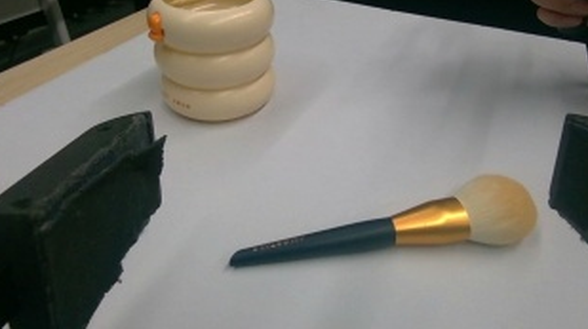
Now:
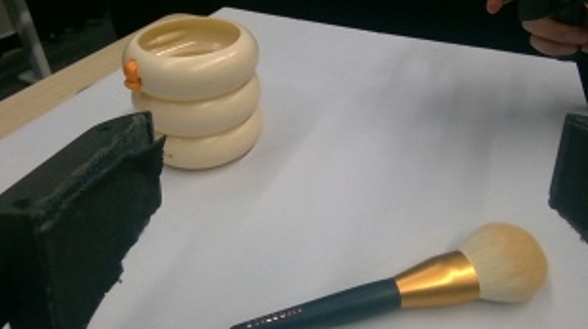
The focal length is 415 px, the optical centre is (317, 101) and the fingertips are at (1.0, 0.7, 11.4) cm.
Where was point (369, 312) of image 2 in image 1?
[366, 246]
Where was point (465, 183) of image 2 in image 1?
[466, 146]
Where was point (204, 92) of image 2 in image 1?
[222, 45]
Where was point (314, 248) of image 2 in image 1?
[319, 192]
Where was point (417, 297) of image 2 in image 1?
[411, 235]
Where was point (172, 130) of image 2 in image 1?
[189, 81]
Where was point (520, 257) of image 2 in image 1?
[510, 202]
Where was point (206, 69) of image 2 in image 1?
[224, 24]
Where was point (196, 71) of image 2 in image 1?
[215, 25]
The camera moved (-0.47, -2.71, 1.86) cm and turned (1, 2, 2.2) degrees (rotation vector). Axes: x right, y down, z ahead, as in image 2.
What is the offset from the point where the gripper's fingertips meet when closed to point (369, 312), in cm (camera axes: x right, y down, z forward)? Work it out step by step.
In image 1: (366, 246)
Lens distortion: small
Corrected for the turn = (366, 246) rotated by (-1, -2, -2.2) degrees = (357, 252)
Disparity in y = 252 - 312 = -60 px
Pixels from centre = 252 - 101 = 151 px
Depth = (focal length * move down - pixels from centre * move ahead) / disparity = (415 * (-2.71) - 151 * 1.86) / (-60) = (-1124.65 - 280.86) / (-60) = -1405.51 / (-60) = 23.4 cm
Right of the camera: about 2.9 cm
Down from the camera: about 12.1 cm
From the fingertips = (right, down, depth) - fingertips = (2.9, 12.1, 23.4) - (1.0, 0.7, 11.4) = (1.9, 11.4, 12.0) cm
If I closed now, would that point be between the fingertips? no
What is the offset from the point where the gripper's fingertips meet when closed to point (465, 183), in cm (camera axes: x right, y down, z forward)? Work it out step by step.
In image 1: (466, 146)
Lens distortion: small
Corrected for the turn = (466, 146) rotated by (-1, -2, -2.2) degrees = (452, 147)
Disparity in y = 147 - 183 = -36 px
Pixels from centre = 147 - 101 = 46 px
Depth = (focal length * move down - pixels from centre * move ahead) / disparity = (415 * (-2.71) - 46 * 1.86) / (-36) = (-1124.65 - 85.56) / (-36) = -1210.21 / (-36) = 33.6 cm
Right of the camera = (x - centre x) * depth / focal length = (465 - 317) * 33.6 / 415 = 12.0 cm
Down from the camera = (y - centre y) * depth / focal length = (183 - 101) * 33.6 / 415 = 6.6 cm
From the fingertips = (right, down, depth) - fingertips = (12.0, 6.6, 33.6) - (1.0, 0.7, 11.4) = (11.0, 5.9, 22.2) cm
If I closed now, would that point be between the fingertips? no
